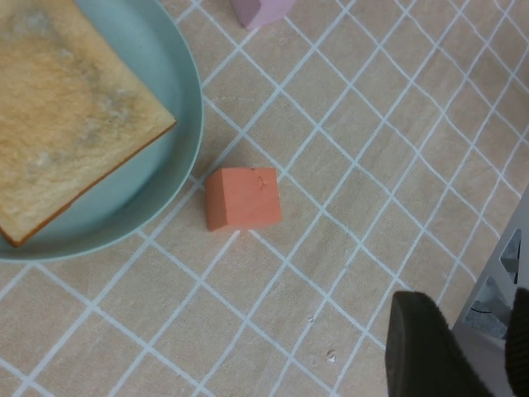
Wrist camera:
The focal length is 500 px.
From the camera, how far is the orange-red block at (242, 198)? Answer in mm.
297 mm.
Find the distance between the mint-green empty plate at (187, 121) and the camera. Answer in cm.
31.6 cm.
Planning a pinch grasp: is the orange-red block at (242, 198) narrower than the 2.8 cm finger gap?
No.
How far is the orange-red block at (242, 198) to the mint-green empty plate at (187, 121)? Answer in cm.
6.4 cm.
